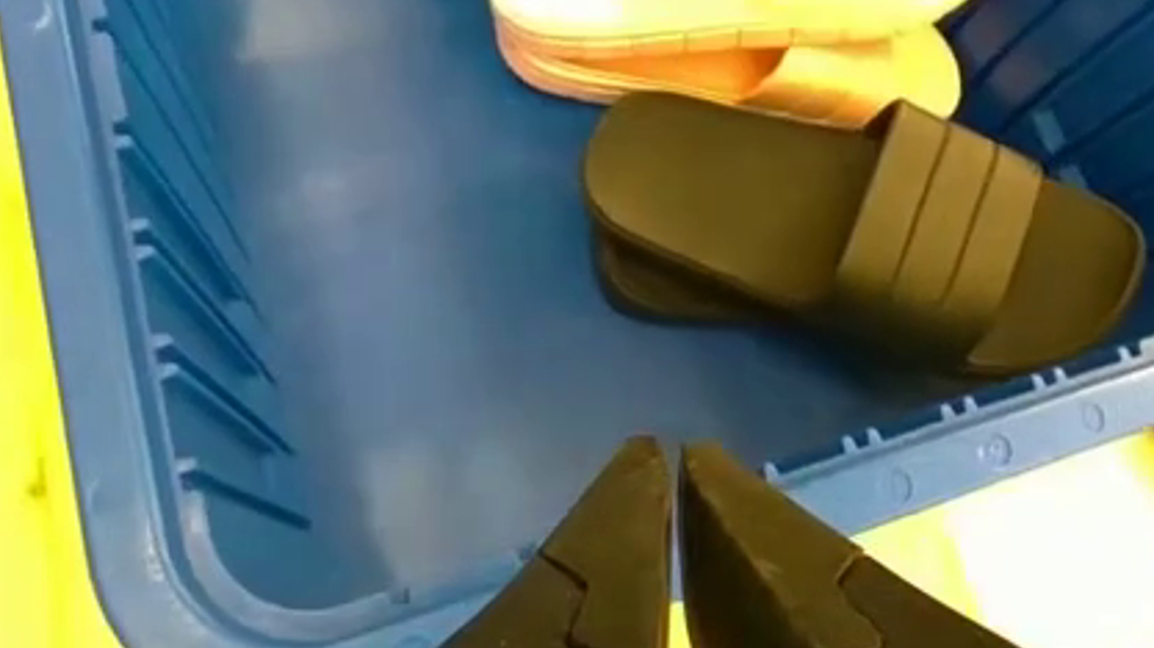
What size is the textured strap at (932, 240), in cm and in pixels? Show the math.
True size ≈ 9.0 cm
Edge pixels: (900, 347), (966, 130)
Apparent size = sqrt((966 - 900)^2 + (347 - 130)^2) = 227 px
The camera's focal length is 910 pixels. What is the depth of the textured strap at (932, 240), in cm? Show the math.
Distance from the camera = focal length * true size / apparent size = 910 * 9.0 / 227 = 36.1 cm
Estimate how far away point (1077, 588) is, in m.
0.448
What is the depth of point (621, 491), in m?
0.089
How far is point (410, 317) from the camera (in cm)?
42.4
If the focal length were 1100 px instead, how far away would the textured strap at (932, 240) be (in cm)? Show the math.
Distance from the camera = focal length * true size / apparent size = 1100 * 9.0 / 227 = 43.6 cm
